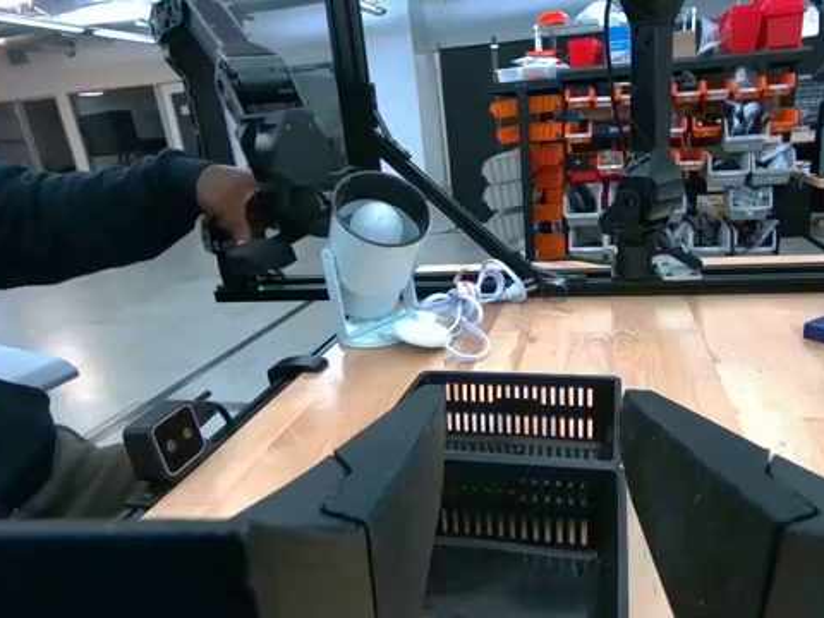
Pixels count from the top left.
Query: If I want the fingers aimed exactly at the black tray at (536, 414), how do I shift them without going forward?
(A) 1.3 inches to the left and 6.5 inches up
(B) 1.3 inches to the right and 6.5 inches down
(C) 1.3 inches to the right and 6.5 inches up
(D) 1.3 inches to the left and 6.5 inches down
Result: B
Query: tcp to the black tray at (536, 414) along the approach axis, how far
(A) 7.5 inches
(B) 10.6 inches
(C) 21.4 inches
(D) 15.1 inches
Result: B
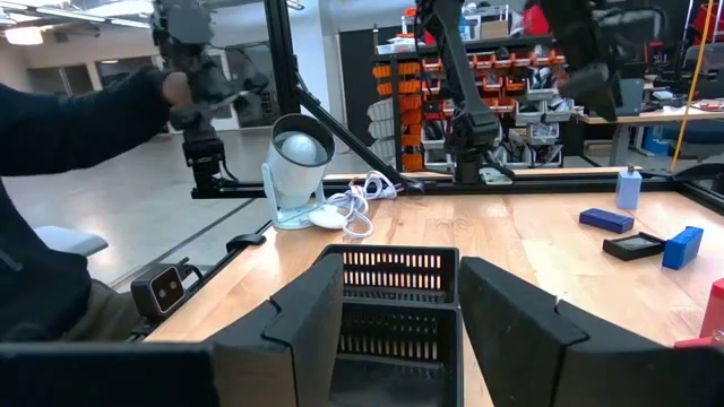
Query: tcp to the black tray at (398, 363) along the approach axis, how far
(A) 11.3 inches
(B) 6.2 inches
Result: B
